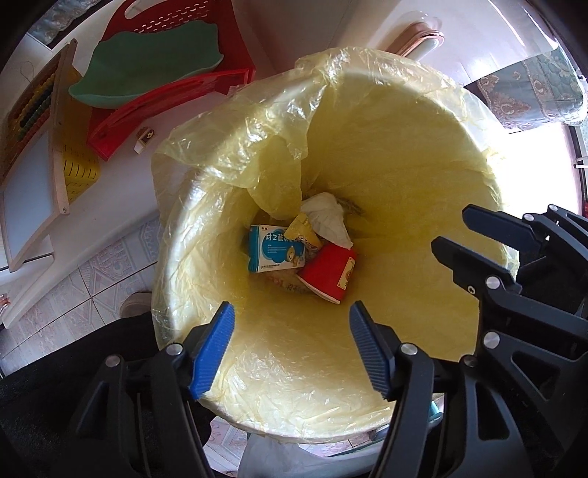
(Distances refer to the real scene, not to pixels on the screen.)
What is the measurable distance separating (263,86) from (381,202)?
211mm

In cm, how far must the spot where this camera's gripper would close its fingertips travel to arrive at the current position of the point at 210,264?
5.9

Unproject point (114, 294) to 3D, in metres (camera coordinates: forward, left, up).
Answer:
(0.365, 0.376, -0.100)

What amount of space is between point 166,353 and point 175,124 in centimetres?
29.3

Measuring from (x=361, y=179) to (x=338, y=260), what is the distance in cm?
13.2

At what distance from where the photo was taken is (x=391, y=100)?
3.99 inches

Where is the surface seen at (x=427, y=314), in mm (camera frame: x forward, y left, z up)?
(202, -146, -72)

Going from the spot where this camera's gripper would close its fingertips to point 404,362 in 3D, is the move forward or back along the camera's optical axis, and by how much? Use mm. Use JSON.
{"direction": "back", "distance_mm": 63}

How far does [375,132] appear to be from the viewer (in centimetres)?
14.6

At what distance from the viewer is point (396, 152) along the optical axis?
0.528 ft

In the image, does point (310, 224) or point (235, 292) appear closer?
point (235, 292)

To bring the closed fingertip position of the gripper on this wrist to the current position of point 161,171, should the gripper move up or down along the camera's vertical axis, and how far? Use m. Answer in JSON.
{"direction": "up", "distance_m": 0.070}

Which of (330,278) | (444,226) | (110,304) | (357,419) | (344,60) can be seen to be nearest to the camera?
(344,60)

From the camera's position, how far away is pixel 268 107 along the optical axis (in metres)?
0.084

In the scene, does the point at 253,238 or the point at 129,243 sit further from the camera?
the point at 129,243

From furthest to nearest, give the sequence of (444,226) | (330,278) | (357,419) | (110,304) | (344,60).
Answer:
(110,304) > (330,278) > (444,226) > (357,419) > (344,60)

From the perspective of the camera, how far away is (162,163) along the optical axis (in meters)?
0.082

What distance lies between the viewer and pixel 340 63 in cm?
8.1

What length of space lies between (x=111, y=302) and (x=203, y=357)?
18.27 inches

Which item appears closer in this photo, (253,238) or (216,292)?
(216,292)

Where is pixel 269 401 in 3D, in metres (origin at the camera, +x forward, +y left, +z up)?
(0.141, 0.016, -0.116)

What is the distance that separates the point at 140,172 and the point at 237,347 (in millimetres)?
262

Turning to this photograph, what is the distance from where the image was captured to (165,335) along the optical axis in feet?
0.304

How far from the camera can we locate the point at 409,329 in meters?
0.213

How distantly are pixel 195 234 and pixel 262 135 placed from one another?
0.176ft

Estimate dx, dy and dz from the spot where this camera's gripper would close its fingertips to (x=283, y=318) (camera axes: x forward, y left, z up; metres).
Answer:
(0.131, 0.009, -0.050)

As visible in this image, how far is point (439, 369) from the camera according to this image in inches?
2.49
